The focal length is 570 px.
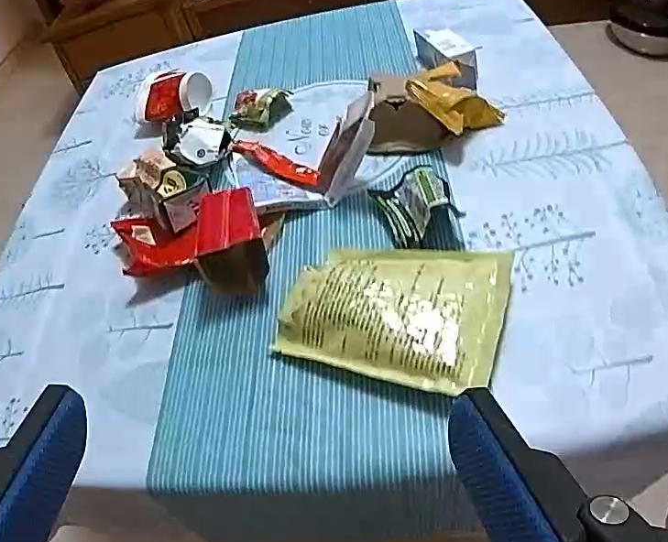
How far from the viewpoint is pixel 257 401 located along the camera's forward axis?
0.37m

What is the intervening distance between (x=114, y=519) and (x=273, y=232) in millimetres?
266

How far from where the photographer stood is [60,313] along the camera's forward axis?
460 mm

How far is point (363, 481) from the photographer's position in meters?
0.32

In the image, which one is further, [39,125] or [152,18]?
[39,125]

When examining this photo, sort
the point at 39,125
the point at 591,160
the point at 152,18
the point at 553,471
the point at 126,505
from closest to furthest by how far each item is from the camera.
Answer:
the point at 553,471, the point at 126,505, the point at 591,160, the point at 152,18, the point at 39,125

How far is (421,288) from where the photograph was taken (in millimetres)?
377

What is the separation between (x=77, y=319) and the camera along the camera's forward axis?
0.45 metres

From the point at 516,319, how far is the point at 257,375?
183 mm

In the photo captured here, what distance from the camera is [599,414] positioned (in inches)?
12.49

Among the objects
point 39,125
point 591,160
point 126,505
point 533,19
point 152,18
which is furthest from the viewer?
point 39,125

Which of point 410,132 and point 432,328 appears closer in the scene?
point 432,328

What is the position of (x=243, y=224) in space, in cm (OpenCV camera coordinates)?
(-6.6, -3.4, 41.1)

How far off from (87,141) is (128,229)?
0.24 metres

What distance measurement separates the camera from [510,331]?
37.0 cm

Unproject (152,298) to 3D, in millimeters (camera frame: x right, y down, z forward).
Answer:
(-149, 23, 450)

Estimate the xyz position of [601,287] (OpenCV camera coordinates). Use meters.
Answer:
(0.194, 0.013, 0.376)

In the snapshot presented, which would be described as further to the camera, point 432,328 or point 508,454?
point 432,328

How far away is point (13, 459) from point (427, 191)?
1.247 ft

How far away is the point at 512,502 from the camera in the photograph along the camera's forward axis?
0.09 meters

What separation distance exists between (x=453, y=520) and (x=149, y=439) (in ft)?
0.71

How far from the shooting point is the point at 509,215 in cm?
43.8

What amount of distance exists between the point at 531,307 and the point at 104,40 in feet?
5.83
